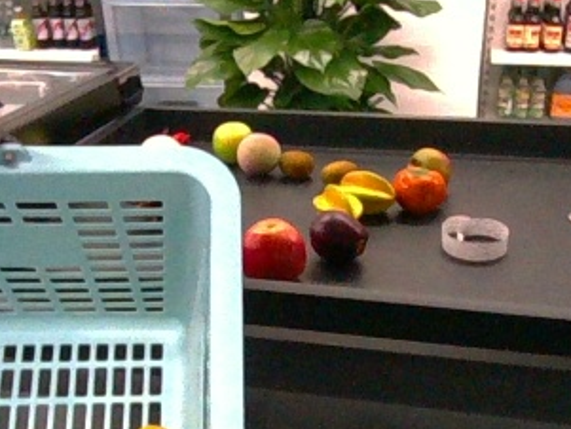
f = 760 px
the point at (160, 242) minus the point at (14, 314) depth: -0.08 m.
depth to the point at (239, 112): 1.65 m.
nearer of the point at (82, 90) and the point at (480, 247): The point at (480, 247).
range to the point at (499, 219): 1.22 m.
